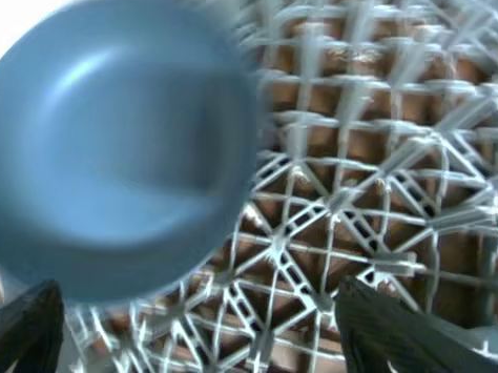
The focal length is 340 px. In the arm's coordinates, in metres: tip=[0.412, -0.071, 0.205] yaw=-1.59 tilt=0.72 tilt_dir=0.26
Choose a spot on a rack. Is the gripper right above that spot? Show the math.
Rack: at (374, 152)
Where the gripper would land: (259, 284)
Gap right in the picture ≈ 0.101 m
Gap up in the picture ≈ 0.108 m
Picture right, in the arm's axes = (cos(yaw), sin(yaw)) = (cos(-1.59), sin(-1.59)) = (-0.019, -1.000)
Picture up, in the arm's axes = (-sin(yaw), cos(yaw)) = (1.000, -0.019)
Move = gap right × picture right + gap up × picture up = 0.101 × (-0.019, -1.000) + 0.108 × (1.000, -0.019) = (0.106, -0.103) m
New position = tip + move = (0.412, -0.071) + (0.106, -0.103) = (0.518, -0.174) m
Length of the move = √(0.106² + (-0.103)²) = 0.148 m
Lined up (within 0.02 m)? 0.148 ≥ 0.02, so no
